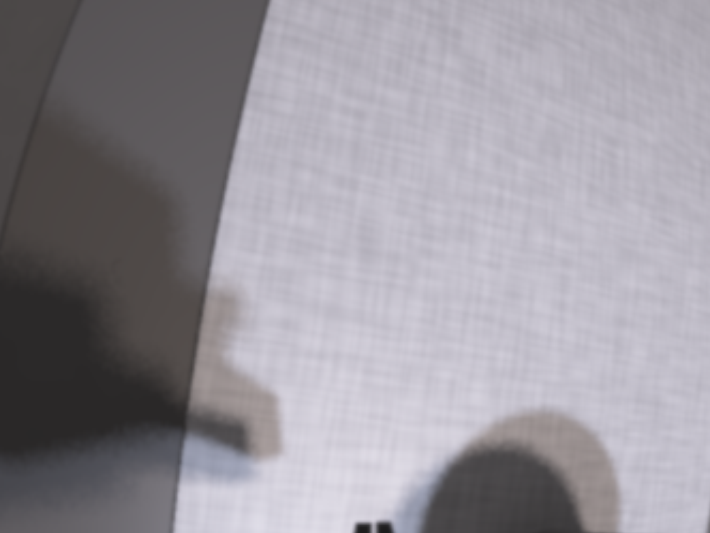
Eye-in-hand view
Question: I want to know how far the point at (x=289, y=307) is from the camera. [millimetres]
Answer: about 199mm

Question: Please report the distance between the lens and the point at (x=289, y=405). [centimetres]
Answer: about 19.5cm

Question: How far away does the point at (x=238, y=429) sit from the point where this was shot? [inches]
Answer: about 7.4in

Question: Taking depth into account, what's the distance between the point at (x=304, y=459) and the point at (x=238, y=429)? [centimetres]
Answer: about 2.4cm

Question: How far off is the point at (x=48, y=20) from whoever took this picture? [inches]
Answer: about 39.2in

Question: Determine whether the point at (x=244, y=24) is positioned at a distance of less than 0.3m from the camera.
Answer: yes

